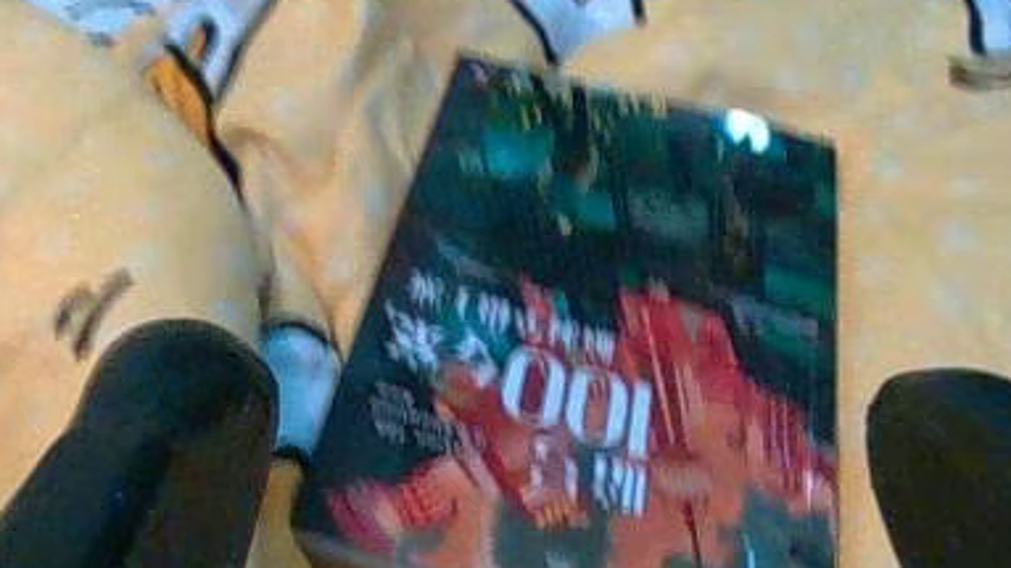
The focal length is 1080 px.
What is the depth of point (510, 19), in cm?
42.6
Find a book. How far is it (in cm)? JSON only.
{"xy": [613, 365], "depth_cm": 31.1}
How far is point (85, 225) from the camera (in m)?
0.312
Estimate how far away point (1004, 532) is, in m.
0.082
